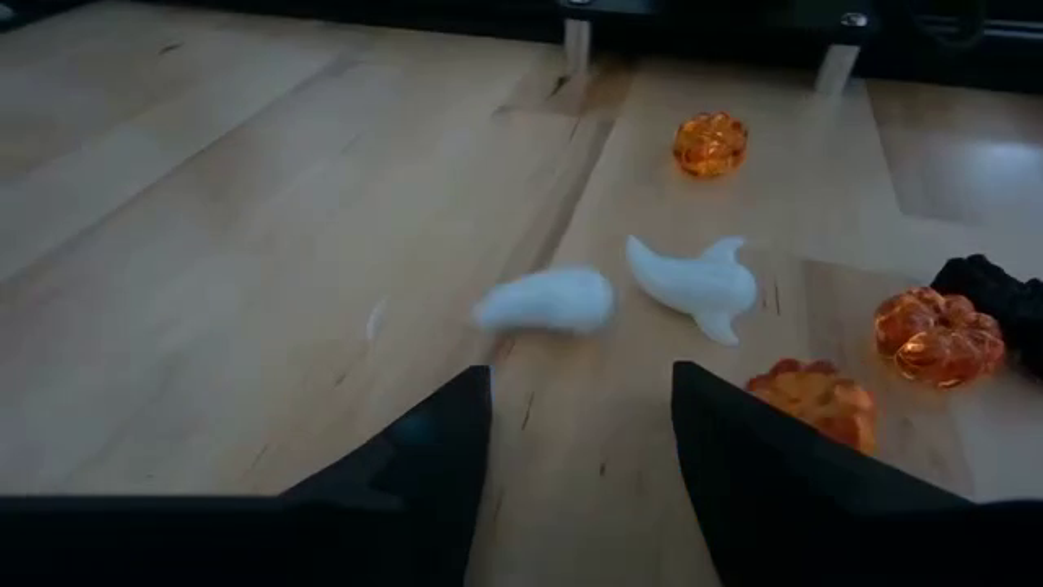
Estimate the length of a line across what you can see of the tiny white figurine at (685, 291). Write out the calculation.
Physical size ≈ 2.6 cm
Edges: (646, 291), (755, 291)
Apparent size = 755 - 646 = 109 px
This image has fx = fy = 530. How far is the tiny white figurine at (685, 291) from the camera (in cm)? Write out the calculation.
Depth = focal length × physical size / apparent size = 530 × 2.6 / 109 = 12.6 cm
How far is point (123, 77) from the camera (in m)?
0.233
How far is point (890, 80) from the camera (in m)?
0.210
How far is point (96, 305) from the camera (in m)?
0.135
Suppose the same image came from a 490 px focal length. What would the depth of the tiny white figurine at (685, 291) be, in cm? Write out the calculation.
Depth = focal length × physical size / apparent size = 490 × 2.6 / 109 = 11.7 cm
